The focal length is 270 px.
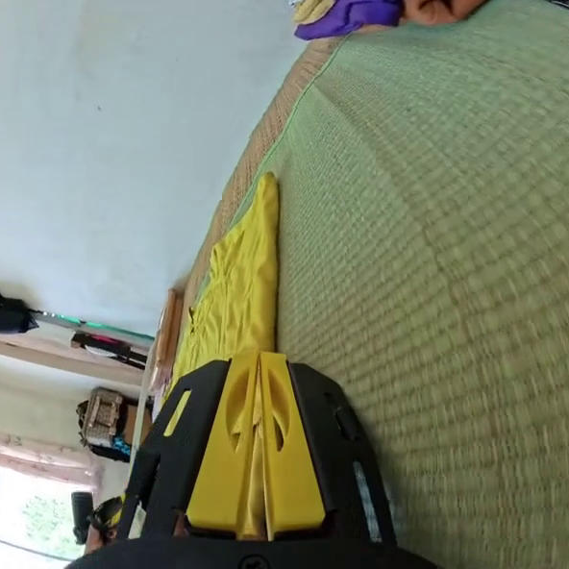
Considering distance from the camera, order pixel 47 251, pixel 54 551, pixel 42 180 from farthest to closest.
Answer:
pixel 54 551 > pixel 47 251 > pixel 42 180

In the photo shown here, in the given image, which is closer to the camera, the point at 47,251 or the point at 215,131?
the point at 215,131

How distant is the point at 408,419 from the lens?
0.369 ft

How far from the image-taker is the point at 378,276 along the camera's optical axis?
0.171 m

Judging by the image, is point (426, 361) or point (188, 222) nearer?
point (426, 361)

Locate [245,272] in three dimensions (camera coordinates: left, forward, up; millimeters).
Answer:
(56, 394, 18)

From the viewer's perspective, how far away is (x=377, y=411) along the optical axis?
13.1 centimetres

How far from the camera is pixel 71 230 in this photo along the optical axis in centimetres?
101.1

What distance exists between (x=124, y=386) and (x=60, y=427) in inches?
59.11

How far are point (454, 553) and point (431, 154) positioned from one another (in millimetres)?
212

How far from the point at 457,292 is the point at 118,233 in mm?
1270

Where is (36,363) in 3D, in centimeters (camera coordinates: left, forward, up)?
(266.5, 203.1, -65.3)

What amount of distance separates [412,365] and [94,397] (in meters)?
3.489

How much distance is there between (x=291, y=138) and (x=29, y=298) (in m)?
1.921

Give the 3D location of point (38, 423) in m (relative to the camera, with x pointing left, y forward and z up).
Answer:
(3.430, 2.381, -1.668)

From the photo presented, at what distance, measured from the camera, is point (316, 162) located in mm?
323

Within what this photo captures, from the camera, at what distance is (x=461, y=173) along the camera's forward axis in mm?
132

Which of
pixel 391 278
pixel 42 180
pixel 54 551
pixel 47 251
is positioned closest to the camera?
pixel 391 278

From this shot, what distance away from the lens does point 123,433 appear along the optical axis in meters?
2.398

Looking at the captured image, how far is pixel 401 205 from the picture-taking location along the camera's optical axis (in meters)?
0.170

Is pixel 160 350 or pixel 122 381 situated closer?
pixel 160 350

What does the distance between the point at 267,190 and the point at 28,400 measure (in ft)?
14.450

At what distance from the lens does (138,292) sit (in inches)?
55.10
